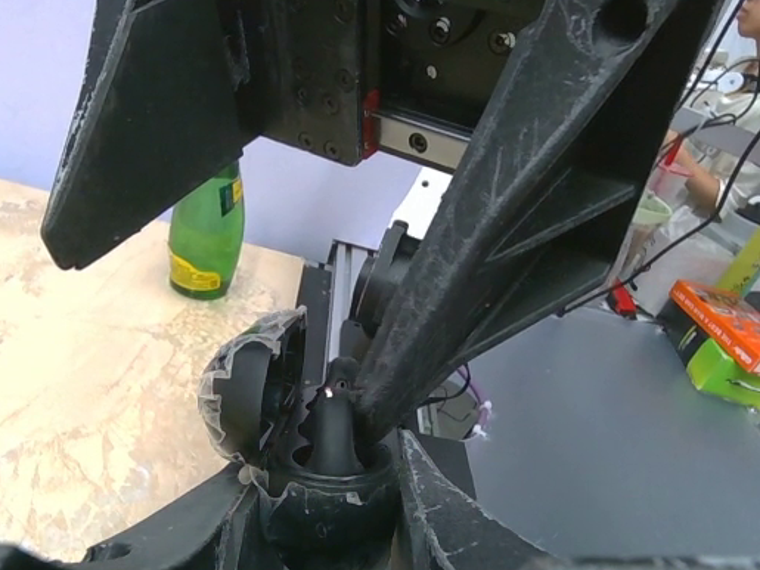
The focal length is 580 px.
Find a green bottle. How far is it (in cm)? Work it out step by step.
Position in the image: (205, 237)
Opposite edges: (170, 226), (242, 233)
Size in pixels = √((242 − 170)² + (233 − 226)²) = 72 px
Real size ≈ 6.6 cm
Distance = focal length × real size / size in pixels = 580 × 6.6 / 72 = 53.2 cm
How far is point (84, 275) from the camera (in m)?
0.544
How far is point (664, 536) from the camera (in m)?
0.468
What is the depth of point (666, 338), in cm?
80.0
